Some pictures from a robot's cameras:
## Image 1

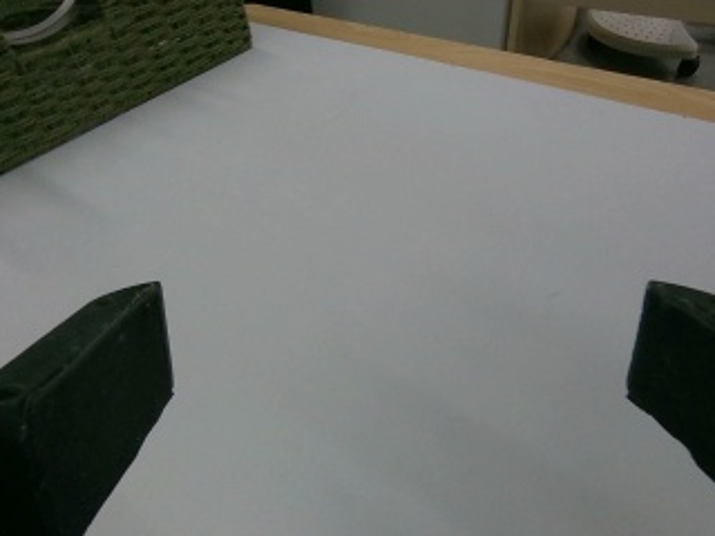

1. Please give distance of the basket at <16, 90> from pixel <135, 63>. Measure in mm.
102
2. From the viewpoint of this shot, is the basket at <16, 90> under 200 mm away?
No.
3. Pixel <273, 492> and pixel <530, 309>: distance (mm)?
155
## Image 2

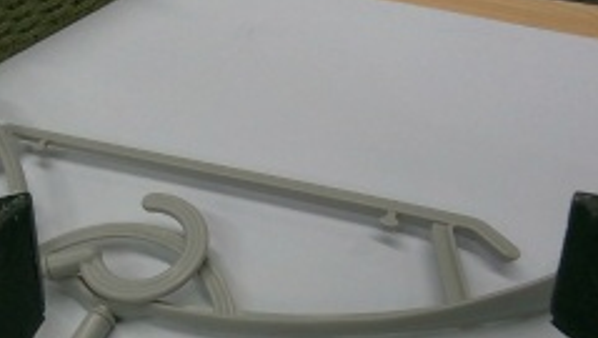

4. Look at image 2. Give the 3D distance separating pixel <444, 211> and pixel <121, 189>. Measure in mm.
184
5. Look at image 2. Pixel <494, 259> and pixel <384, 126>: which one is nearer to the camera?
pixel <494, 259>
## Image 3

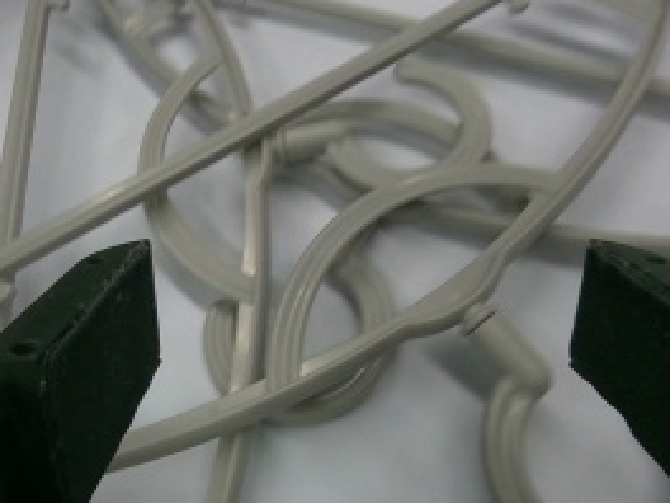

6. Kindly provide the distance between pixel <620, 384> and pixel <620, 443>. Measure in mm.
87
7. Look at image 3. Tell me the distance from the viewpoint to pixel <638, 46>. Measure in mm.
248
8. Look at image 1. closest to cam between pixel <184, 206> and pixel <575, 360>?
pixel <575, 360>
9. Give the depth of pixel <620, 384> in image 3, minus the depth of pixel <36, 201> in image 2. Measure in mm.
-227
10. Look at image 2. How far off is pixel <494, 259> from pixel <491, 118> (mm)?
111
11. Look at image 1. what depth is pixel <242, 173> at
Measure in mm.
365
